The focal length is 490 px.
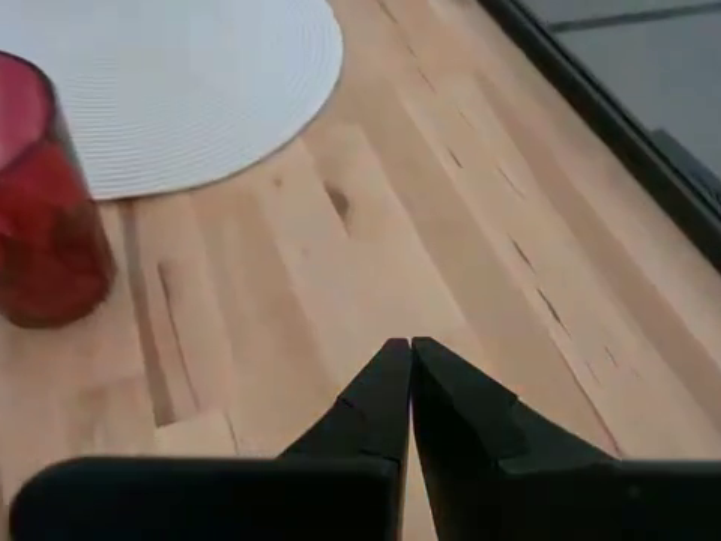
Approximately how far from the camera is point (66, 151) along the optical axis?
20.2cm

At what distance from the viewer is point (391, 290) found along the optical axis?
0.294m

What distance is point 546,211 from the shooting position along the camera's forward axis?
0.344 meters

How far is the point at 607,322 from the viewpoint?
0.298 metres

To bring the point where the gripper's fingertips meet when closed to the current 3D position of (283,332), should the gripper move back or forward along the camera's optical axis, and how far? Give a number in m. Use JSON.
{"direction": "forward", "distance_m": 0.164}

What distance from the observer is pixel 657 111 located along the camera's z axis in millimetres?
1847

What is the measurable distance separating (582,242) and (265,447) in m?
0.242

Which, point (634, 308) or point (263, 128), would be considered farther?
point (263, 128)

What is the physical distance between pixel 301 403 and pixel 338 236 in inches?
4.33

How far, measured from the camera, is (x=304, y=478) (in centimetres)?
3.4

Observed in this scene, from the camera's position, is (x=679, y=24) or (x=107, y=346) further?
(x=679, y=24)

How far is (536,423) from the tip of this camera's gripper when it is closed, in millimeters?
44

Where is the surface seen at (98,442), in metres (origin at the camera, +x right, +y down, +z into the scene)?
(-0.123, 0.081, 0.228)

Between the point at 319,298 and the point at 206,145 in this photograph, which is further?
the point at 206,145

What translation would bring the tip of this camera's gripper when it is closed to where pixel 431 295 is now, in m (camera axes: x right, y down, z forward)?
(0.032, -0.004, 0.187)

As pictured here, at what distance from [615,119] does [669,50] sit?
7.274 feet

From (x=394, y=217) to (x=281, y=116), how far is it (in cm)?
12.1

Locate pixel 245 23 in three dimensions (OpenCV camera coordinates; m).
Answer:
(-0.100, -0.215, 0.425)

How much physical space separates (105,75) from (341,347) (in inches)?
11.15

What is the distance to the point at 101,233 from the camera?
0.834ft

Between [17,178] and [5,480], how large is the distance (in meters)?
0.139

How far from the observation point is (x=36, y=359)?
0.249m

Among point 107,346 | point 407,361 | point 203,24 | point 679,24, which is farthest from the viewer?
point 679,24

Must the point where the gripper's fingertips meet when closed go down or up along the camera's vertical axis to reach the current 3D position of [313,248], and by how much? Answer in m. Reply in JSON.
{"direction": "up", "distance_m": 0.033}

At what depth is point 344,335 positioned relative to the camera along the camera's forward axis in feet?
0.905

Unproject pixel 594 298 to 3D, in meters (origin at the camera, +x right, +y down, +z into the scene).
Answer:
(0.148, 0.018, 0.307)

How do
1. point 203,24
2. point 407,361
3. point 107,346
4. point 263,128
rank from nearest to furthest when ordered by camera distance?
point 407,361 → point 107,346 → point 263,128 → point 203,24
